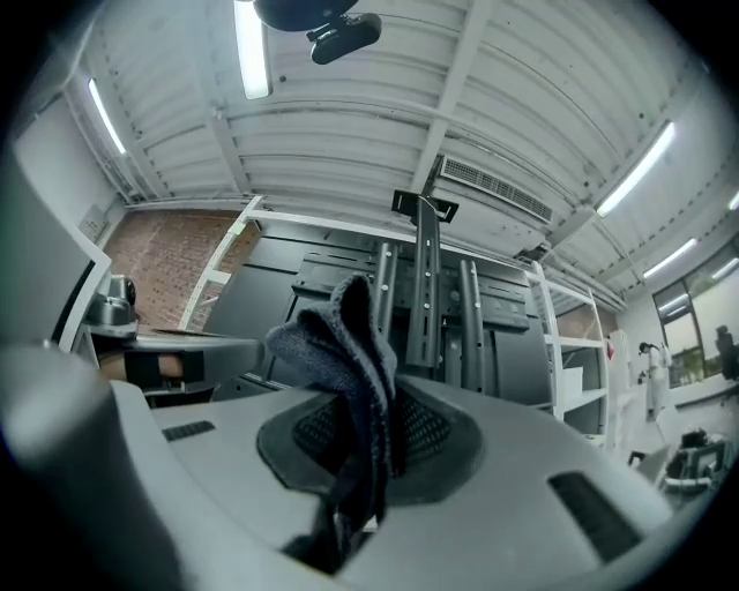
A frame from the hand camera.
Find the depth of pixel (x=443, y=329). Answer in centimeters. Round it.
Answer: 41 cm
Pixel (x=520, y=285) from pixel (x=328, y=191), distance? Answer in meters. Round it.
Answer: 2.01 m
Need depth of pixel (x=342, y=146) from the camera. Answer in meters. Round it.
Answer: 1.34 m
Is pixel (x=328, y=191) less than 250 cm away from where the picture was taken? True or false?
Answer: True
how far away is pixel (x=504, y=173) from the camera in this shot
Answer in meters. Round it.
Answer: 1.20 m
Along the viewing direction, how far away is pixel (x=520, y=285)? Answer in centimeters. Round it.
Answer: 60 cm
